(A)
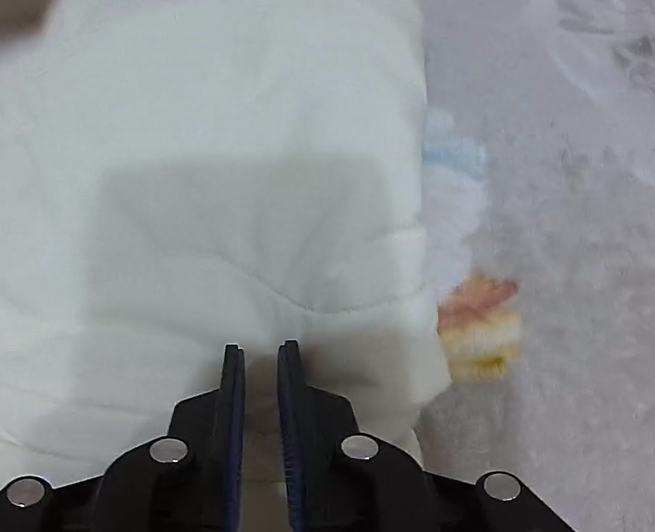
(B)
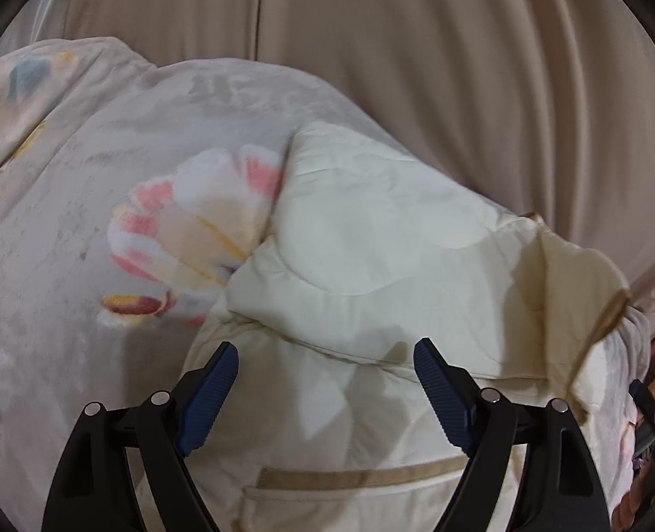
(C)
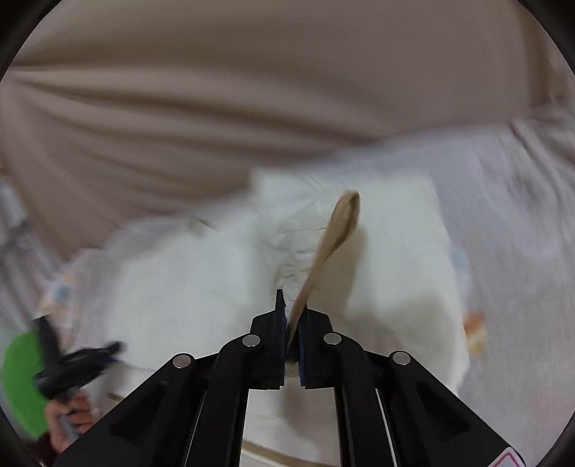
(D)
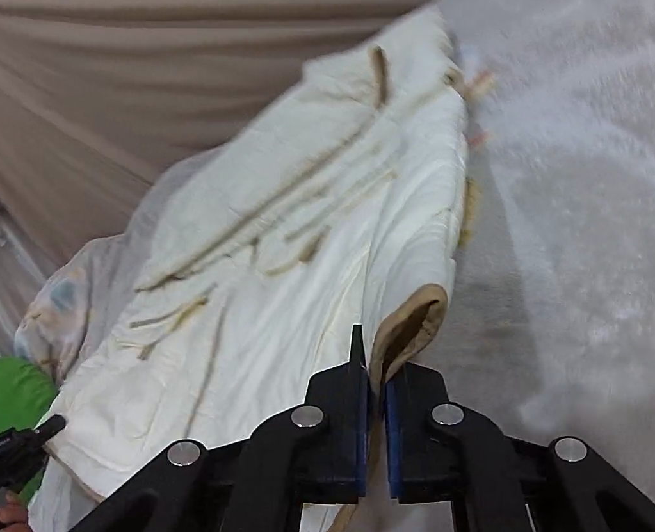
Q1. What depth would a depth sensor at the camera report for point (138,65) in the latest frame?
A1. The scene depth at point (138,65) in the latest frame is 22.3 inches.

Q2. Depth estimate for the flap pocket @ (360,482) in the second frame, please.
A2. Looking through the camera, the flap pocket @ (360,482) in the second frame is about 4.0 inches away.

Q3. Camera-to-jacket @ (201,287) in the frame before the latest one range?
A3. Looking through the camera, the jacket @ (201,287) in the frame before the latest one is about 10.5 inches away.

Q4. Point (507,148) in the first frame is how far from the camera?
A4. The distance from the camera to point (507,148) in the first frame is 7.3 inches.

